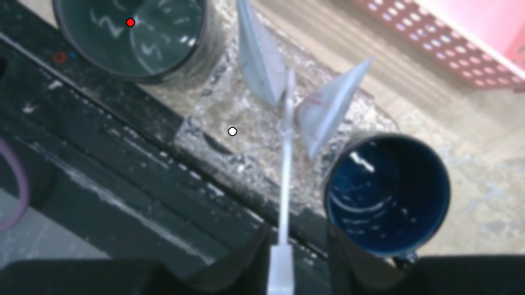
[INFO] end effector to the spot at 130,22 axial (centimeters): 17.4
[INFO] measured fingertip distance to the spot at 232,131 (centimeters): 9.1
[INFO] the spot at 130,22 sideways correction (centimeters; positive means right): -13.8
